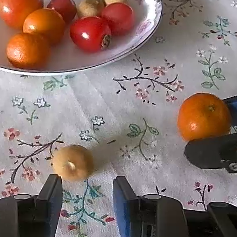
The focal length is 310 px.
Looking at this photo, what's the depth of the small tan fruit located at (72, 162) (millimetres)?
Answer:
190 millimetres.
How wide is the small tan fruit located at (72, 162) where the fingers would close on it (millimetres)?
Answer:
26 millimetres.
I'd like to know the distance between the small tan fruit located at (72, 162) and the mandarin located at (202, 117). [millimetres]
Answer:
83 millimetres.
camera to the mandarin located at (202, 117) distance pls
[millimetres]
Answer:
162 millimetres.
